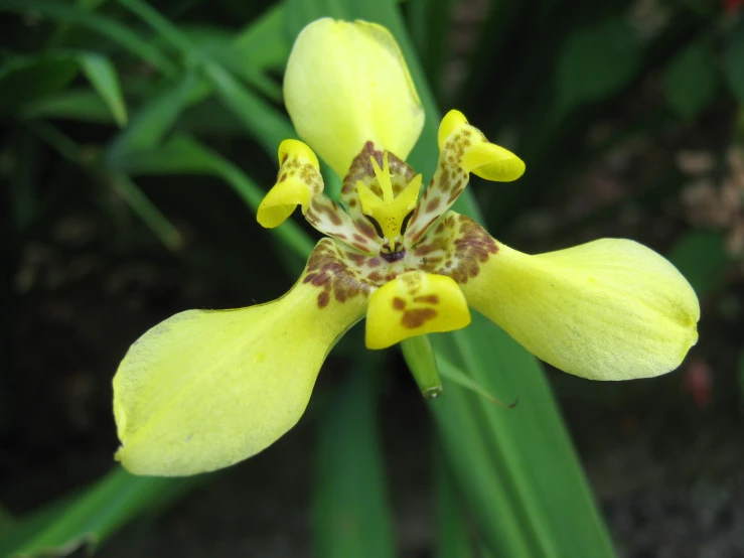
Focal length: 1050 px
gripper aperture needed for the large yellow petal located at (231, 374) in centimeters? 2.1cm or so.
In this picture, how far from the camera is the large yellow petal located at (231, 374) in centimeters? About 14.1cm.
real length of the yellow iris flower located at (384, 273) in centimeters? Roughly 7.8cm at its longest.
